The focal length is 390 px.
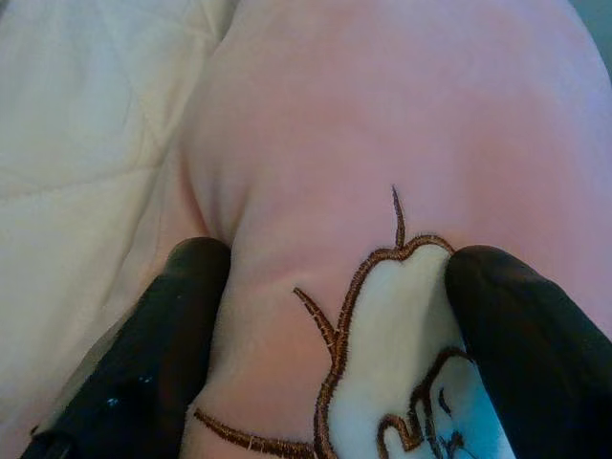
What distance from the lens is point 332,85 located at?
10.8 cm

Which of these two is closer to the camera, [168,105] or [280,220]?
[280,220]

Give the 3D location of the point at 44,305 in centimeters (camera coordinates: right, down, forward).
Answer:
(-8.5, 2.5, 12.3)

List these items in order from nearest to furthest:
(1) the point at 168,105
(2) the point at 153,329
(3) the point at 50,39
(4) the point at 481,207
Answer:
(2) the point at 153,329, (4) the point at 481,207, (3) the point at 50,39, (1) the point at 168,105

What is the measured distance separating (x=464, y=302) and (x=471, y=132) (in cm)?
6.1

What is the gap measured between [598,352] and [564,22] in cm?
18.7

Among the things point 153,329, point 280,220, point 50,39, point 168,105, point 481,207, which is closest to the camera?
point 153,329

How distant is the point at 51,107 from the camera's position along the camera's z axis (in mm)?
150

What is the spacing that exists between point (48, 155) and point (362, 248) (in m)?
0.124

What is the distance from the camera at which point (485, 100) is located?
13.2 centimetres

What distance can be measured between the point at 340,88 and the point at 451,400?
3.32 inches

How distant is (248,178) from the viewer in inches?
3.88

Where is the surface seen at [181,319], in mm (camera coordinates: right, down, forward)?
(-23, 16, 70)

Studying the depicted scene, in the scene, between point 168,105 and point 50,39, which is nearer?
point 50,39

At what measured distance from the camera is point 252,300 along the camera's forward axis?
8.3 centimetres

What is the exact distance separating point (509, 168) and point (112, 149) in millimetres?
152

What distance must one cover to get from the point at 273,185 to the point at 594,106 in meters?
0.157

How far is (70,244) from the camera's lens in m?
0.135

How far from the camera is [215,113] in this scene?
111 mm

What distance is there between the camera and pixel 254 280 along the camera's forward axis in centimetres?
8.6

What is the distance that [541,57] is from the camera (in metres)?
0.162

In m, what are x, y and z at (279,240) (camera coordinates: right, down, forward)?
(-0.007, 0.003, 0.089)

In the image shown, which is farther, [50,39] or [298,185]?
[50,39]
